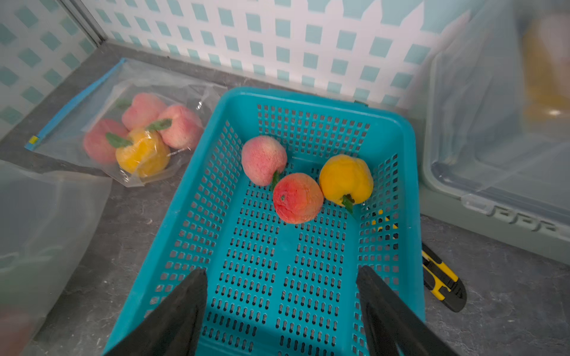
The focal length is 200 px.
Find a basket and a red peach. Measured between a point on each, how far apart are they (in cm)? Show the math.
Basket: at (198, 185), depth ≈ 24.4 cm
Red peach: at (297, 197), depth ≈ 26.2 cm
Gap across the image ≈ 12.5 cm
Depth gap = 26.2 - 24.4 = 1.8 cm
Distance = √(gap across the image² + depth gap²) = √(12.5² + 1.8²) = 12.6 cm
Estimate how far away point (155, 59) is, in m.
0.493
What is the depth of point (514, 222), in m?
0.202
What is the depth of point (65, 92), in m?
0.454
